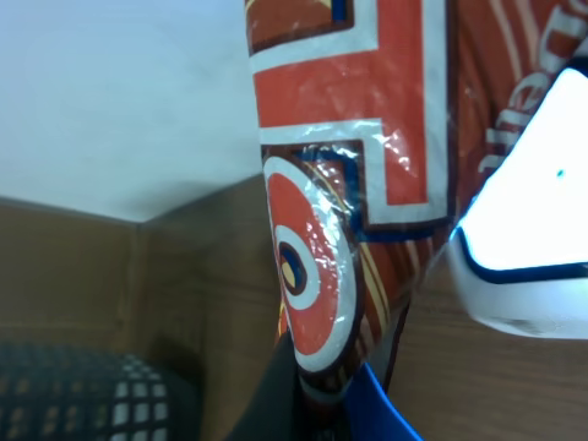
Which lies at a shorter distance from the camera: the spot at x=526, y=373 or the spot at x=262, y=38? Tell me briefly.
Answer: The closer one is the spot at x=262, y=38.
Which lies at a shorter distance from the camera: the spot at x=337, y=283 or the spot at x=67, y=192? Tell me briefly.
Answer: The closer one is the spot at x=337, y=283.
Which lies at a shorter distance from the camera: the spot at x=493, y=386 or the spot at x=448, y=140? Tell me briefly.
Answer: The closer one is the spot at x=448, y=140.
camera to the spot at x=22, y=131 distance pls
No need to be exact. Tell me briefly.
Answer: The camera is 43 cm from the spot at x=22, y=131.
The spot at x=67, y=192 and the spot at x=262, y=38: distance? No need to be exact. Tell me briefly.
Answer: Roughly 71 cm.
